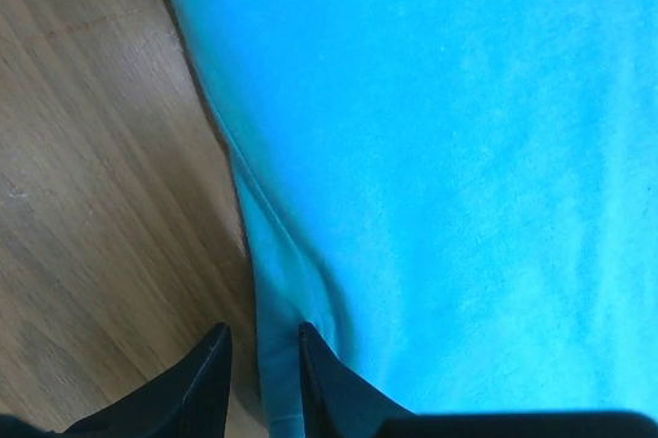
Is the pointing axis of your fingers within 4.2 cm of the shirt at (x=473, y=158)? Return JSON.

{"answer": false}

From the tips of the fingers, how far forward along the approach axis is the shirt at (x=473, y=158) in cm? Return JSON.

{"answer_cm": 4.5}

